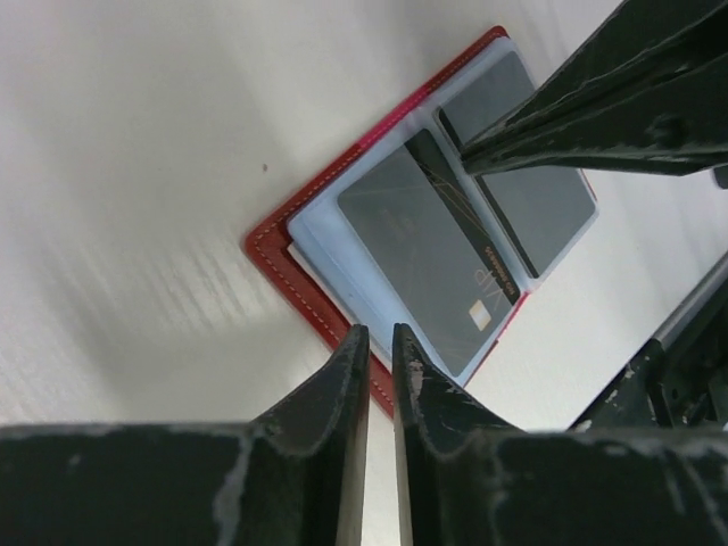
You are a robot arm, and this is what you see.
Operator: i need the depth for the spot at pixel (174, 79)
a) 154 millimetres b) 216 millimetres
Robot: a
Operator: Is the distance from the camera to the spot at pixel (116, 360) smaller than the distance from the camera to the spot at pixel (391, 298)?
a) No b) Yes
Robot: b
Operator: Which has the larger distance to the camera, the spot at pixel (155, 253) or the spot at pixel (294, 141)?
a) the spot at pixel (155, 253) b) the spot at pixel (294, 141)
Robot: b
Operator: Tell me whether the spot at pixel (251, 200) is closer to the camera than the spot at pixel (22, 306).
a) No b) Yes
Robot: a
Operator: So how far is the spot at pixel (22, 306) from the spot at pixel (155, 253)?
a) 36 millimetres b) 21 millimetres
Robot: a
